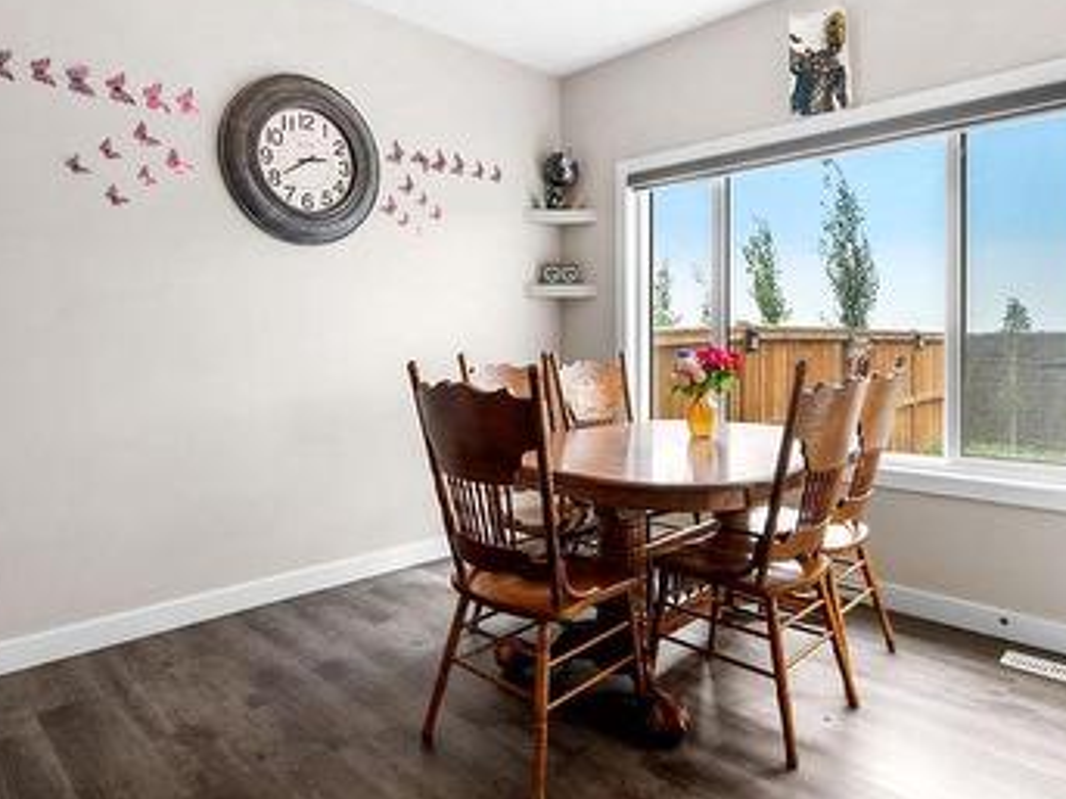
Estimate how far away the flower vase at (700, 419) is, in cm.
246.1
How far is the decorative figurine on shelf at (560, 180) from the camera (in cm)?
404.3
